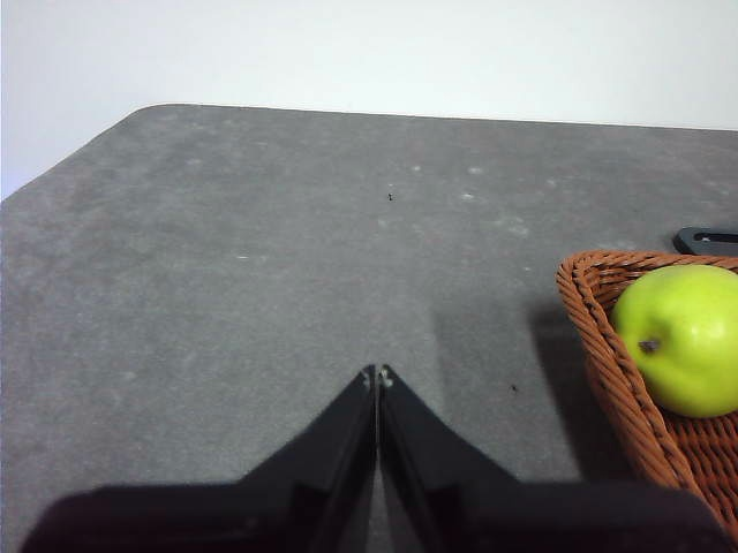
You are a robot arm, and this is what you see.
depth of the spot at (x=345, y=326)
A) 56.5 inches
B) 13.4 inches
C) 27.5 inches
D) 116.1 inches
B
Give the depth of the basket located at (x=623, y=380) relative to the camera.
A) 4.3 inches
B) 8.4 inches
B
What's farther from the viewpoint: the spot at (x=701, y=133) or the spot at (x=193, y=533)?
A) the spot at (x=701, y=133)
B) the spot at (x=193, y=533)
A
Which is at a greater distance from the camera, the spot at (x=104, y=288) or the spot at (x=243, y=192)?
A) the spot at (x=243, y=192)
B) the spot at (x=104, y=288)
A
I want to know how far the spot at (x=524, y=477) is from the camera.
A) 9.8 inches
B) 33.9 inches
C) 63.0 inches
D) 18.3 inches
A
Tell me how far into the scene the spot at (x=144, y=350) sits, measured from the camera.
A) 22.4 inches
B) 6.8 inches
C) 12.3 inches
C
